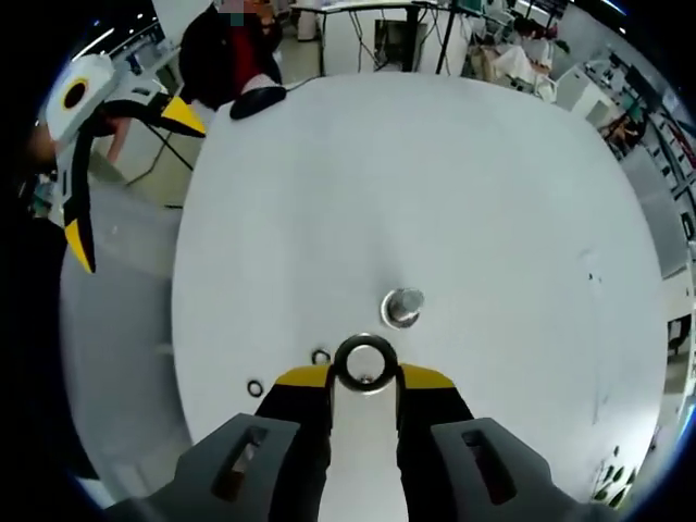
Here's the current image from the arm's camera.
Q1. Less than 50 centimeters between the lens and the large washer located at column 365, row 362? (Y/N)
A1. Y

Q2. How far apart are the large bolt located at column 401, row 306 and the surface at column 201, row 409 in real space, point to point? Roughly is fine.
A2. roughly 25 centimeters

